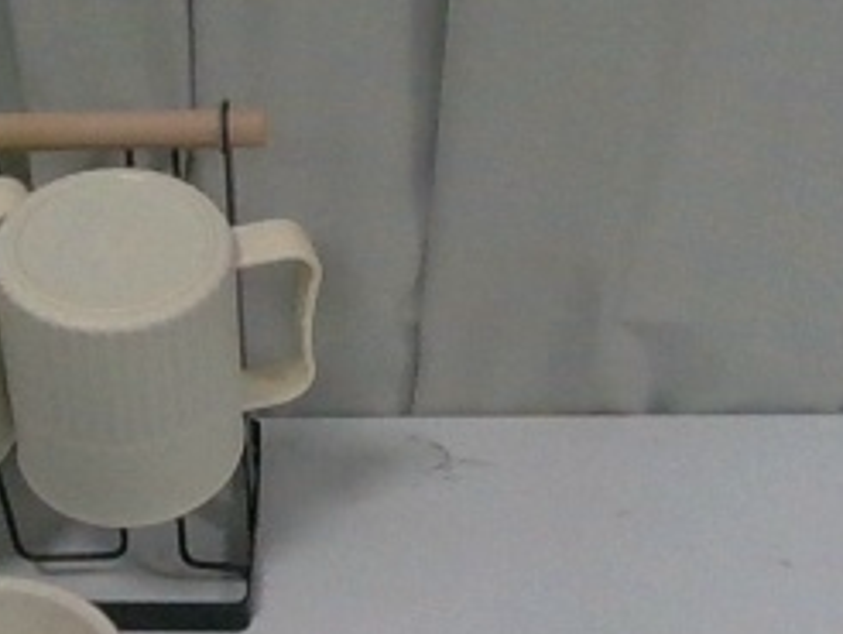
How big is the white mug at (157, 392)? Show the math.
Physical span ≈ 11.6 cm
Endpoints: (157, 176), (157, 519)
Span in the image = 519 − 176 = 343 px
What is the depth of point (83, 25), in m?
0.512
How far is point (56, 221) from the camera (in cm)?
42.9
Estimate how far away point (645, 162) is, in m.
0.542
